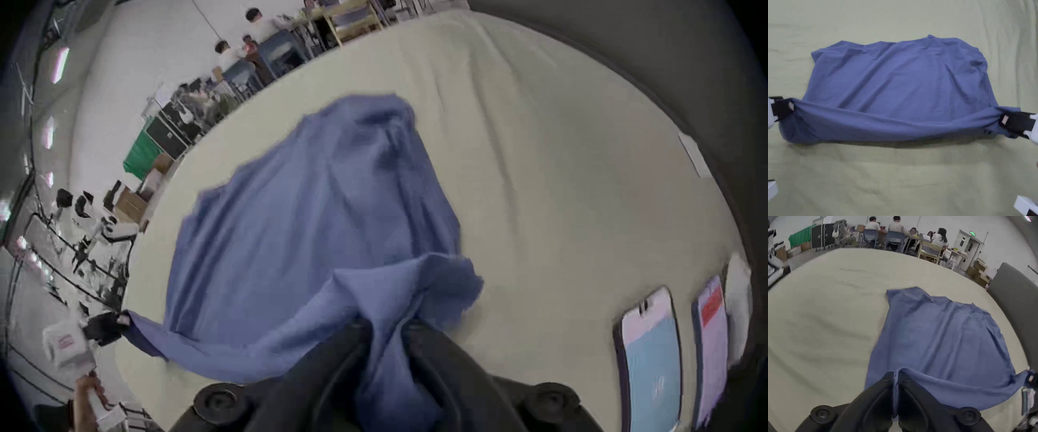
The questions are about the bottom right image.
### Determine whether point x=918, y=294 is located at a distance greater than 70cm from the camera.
No.

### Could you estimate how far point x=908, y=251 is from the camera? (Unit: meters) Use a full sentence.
The estimated depth of point x=908, y=251 from the camera is 3.511m.

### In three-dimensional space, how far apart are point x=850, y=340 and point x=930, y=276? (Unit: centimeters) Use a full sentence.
The Euclidean distance from point x=850, y=340 to point x=930, y=276 measures 65.4cm.

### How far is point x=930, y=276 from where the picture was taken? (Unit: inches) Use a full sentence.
From where the picture was taken, point x=930, y=276 is about 26.0in away.

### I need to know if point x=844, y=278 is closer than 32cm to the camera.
No.

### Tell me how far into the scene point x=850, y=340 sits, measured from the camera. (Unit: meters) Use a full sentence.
Looking through the camera, point x=850, y=340 is about 0.234m away.

